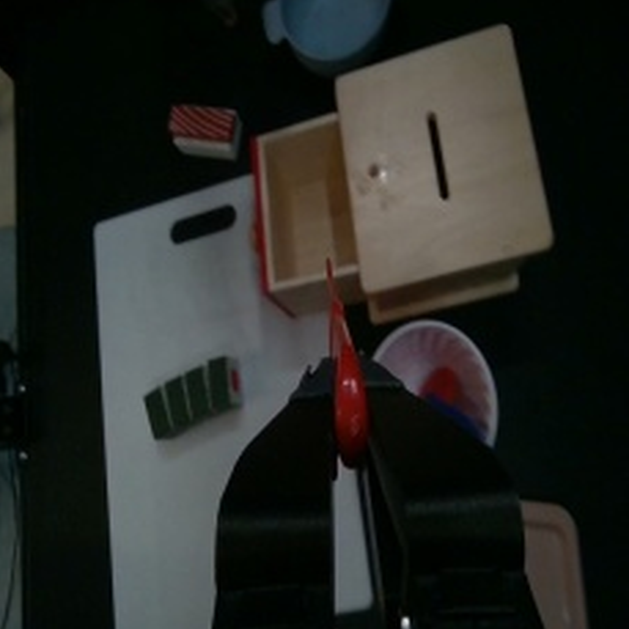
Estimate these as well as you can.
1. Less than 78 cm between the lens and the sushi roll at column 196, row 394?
Yes
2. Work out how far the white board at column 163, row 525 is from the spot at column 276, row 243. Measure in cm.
About 26.1 cm
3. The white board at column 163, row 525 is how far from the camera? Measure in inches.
About 18.2 in
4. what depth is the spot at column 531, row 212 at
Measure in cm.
About 34.3 cm
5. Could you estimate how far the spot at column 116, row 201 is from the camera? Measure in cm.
About 53.9 cm
